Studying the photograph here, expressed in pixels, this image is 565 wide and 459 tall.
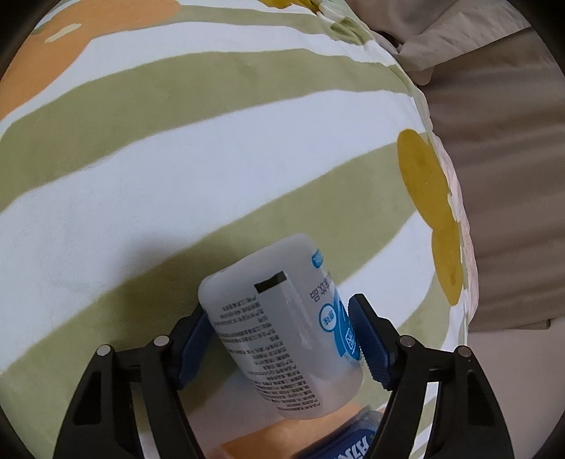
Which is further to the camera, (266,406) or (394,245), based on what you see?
(394,245)

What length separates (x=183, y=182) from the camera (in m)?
0.106

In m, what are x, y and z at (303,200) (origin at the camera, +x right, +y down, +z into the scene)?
(0.013, -0.026, 0.140)

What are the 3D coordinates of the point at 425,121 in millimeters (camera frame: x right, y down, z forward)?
(270, -224, 301)

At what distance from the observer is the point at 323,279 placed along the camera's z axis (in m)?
0.074

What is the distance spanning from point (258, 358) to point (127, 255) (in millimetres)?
77

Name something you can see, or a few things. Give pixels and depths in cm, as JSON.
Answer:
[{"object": "cup", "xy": [282, 328], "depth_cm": 6.6}, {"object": "striped blanket", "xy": [176, 141], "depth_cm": 10.6}]

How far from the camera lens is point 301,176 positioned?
143 millimetres

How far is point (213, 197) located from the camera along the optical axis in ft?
0.373

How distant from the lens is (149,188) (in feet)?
0.314

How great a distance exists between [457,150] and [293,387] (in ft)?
2.603

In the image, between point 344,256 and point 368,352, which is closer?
point 368,352

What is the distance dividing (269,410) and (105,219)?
14.3 centimetres

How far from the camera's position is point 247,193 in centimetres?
12.4

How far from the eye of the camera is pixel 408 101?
0.257 m

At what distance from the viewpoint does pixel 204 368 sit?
0.093 metres

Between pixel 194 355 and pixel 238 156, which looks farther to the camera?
pixel 238 156

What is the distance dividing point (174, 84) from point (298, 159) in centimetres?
10.8
